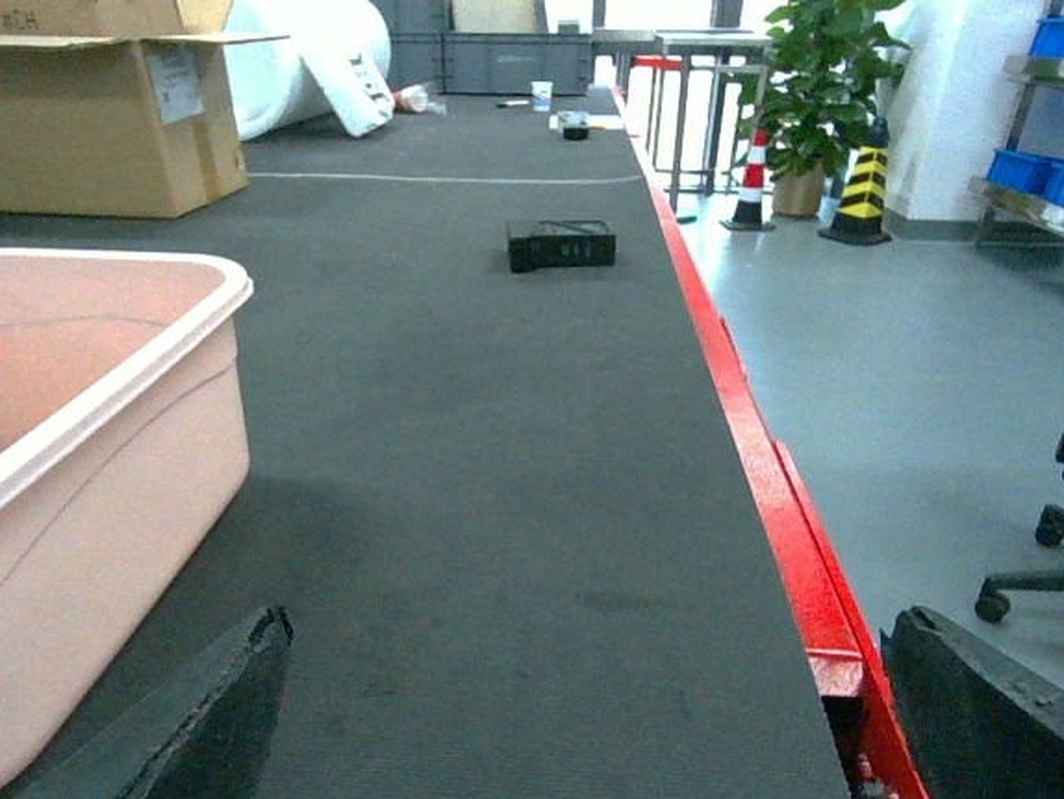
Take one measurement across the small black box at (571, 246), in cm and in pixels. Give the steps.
True size ≈ 13.5 cm
Edges: (508, 246), (614, 246)
Size in pixels = 614 − 508 = 106 px
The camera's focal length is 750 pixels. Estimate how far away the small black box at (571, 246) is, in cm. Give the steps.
Distance = focal length × true size ÷ size in pixels = 750 × 13.5 ÷ 106 = 95.5 cm
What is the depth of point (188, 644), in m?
0.38
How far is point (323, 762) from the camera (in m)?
0.33
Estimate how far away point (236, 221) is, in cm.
115.0
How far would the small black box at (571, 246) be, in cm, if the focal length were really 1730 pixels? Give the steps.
Distance = focal length × true size ÷ size in pixels = 1730 × 13.5 ÷ 106 = 220.3 cm
